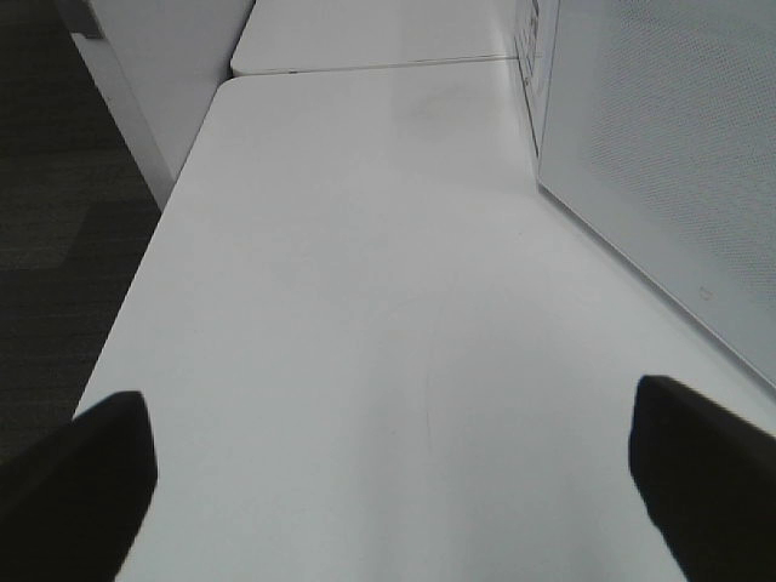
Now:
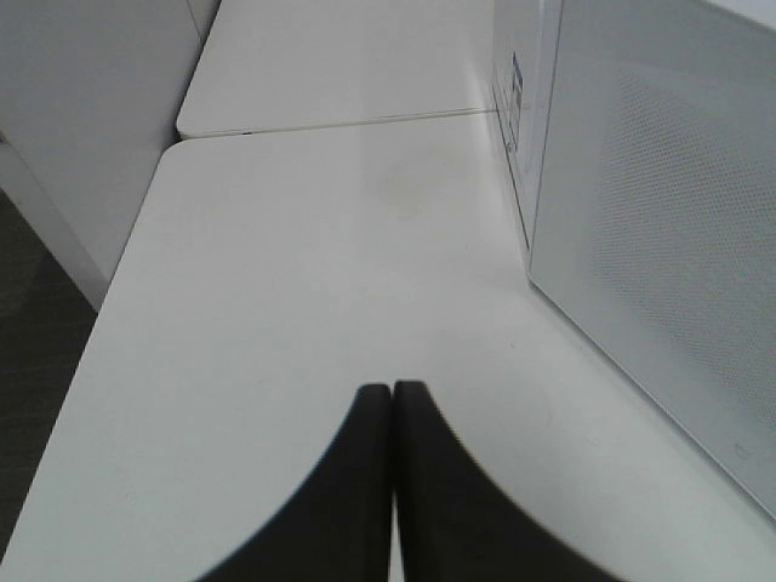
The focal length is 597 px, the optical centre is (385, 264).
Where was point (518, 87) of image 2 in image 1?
[535, 18]
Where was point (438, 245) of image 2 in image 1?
[460, 160]
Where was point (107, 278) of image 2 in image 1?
[173, 179]
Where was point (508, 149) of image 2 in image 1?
[525, 83]
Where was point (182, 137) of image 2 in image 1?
[235, 74]
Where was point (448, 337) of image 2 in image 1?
[465, 227]
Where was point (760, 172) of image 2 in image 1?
[715, 32]
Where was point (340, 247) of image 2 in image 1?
[374, 161]
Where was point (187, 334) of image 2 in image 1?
[242, 221]
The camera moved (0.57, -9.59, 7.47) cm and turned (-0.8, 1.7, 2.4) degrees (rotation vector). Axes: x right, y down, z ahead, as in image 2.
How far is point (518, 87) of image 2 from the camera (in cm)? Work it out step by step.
Same point in image 1: (535, 18)
Lens distortion: small
Without the rotation = (535, 18) rotated by (0.8, -1.7, -2.4) degrees = (507, 4)
Disparity in y = 4 - 87 = -83 px
Pixels from centre = 4 - 264 = -260 px
Depth = (focal length · move down - pixels from centre · move ahead) / disparity = (597 · (-9.59) - (-260) · 7.47) / (-83) = (-5725.23 - (-1942.2)) / (-83) = -3783.03 / (-83) = 45.6 cm
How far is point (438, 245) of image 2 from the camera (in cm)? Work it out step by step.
Same point in image 1: (460, 160)
Lens distortion: small
Without the rotation = (460, 160) rotated by (0.8, -1.7, -2.4) degrees = (438, 149)
Disparity in y = 149 - 245 = -96 px
Pixels from centre = 149 - 264 = -115 px
Depth = (focal length · move down - pixels from centre · move ahead) / disparity = (597 · (-9.59) - (-115) · 7.47) / (-96) = (-5725.23 - (-859.05)) / (-96) = -4866.18 / (-96) = 50.7 cm
